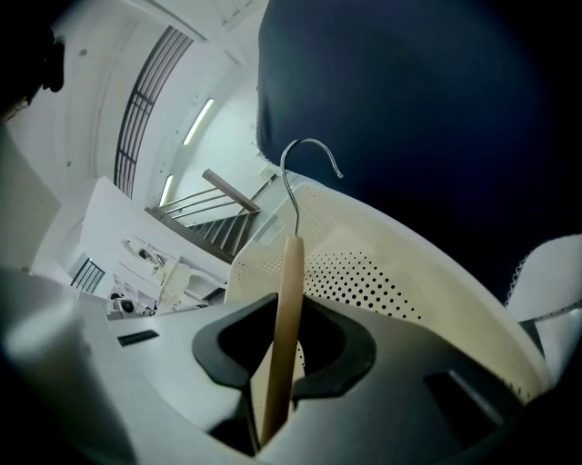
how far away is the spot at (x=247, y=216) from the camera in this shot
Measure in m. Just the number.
2.652
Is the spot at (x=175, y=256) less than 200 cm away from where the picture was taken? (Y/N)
Y.
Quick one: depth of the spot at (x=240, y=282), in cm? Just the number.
28.6
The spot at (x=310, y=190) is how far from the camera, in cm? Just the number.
23.4
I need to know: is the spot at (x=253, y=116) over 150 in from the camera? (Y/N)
N.
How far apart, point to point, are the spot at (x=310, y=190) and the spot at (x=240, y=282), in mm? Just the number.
245
